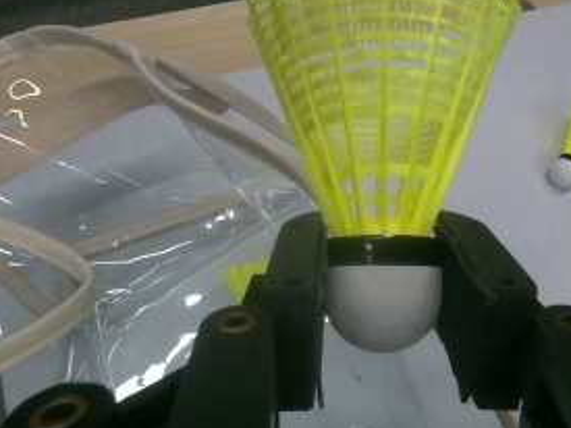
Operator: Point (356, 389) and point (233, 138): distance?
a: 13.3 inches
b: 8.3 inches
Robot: b: 8.3 inches
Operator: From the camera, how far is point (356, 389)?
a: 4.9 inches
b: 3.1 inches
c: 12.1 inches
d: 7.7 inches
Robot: c: 12.1 inches
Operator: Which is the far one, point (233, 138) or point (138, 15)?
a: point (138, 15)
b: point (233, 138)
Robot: a: point (138, 15)
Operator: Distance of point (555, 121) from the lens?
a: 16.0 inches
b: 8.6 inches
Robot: a: 16.0 inches
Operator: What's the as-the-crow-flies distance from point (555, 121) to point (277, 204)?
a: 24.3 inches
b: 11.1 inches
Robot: b: 11.1 inches
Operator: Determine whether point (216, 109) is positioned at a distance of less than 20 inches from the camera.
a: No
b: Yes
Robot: b: Yes
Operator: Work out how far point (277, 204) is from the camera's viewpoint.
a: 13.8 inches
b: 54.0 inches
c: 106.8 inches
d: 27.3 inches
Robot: a: 13.8 inches
